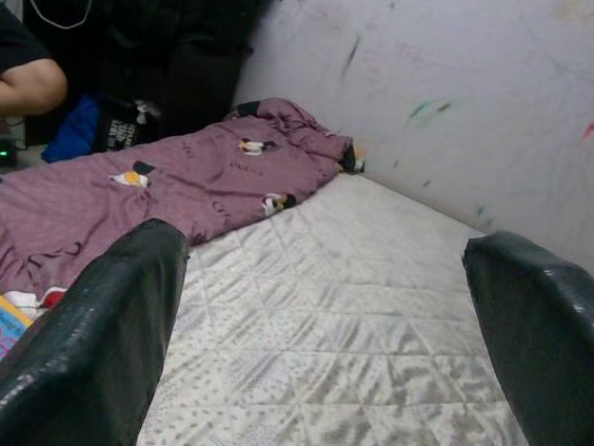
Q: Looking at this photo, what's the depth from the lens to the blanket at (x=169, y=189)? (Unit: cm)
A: It's roughly 90.1 cm from the lens.
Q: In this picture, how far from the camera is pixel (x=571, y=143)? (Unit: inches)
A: About 46.2 in.
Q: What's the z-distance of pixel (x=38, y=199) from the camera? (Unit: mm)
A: It's about 769 mm away.
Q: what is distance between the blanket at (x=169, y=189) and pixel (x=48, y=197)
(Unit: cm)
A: I'd say 22.2 cm.
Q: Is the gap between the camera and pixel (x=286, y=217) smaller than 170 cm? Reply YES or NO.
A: YES
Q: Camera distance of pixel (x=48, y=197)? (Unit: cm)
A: The camera is 78.3 cm from pixel (x=48, y=197).
